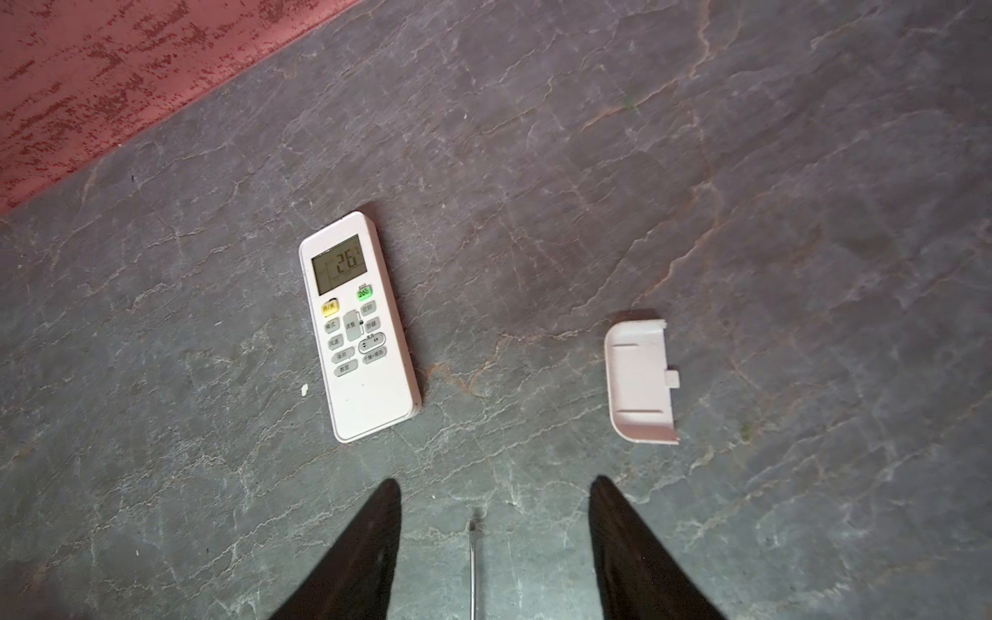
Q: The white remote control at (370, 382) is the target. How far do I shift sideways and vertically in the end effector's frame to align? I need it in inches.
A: left: 2.7 inches and down: 1.8 inches
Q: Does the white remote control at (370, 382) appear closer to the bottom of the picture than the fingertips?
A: no
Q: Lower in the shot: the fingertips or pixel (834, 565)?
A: pixel (834, 565)
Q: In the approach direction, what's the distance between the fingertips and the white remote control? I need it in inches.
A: 4.1 inches
